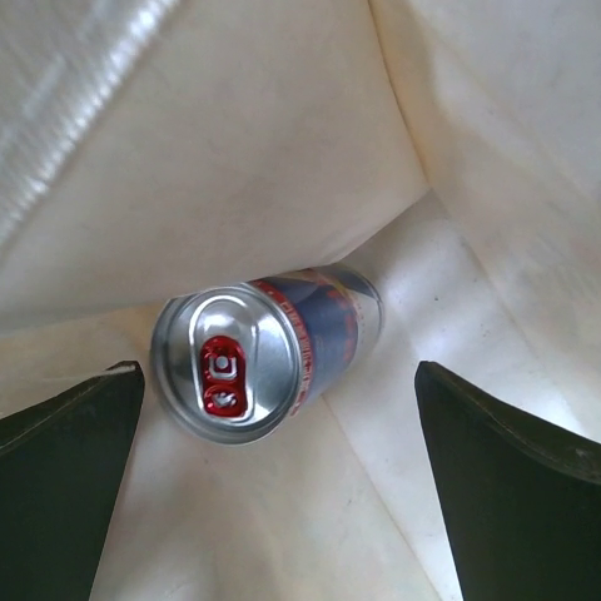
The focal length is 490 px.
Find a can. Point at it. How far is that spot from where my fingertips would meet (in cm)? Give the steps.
Where the fingertips would meet: at (277, 368), depth ≈ 14.9 cm
Can: at (241, 351), depth ≈ 14.8 cm
Ahead = object depth - fingertip depth = 14.8 - 14.9 = -0.1 cm
Right of the fingertips ≈ -1.1 cm
Down from the fingertips ≈ -0.5 cm
Total distance = sqrt(ahead^2 + right^2 + down^2) = sqrt((-0.1)^2 + (-1.1)^2 + (-0.5)^2) = 1.2 cm
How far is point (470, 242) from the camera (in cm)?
23.0
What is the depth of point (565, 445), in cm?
8.2
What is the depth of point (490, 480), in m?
0.092
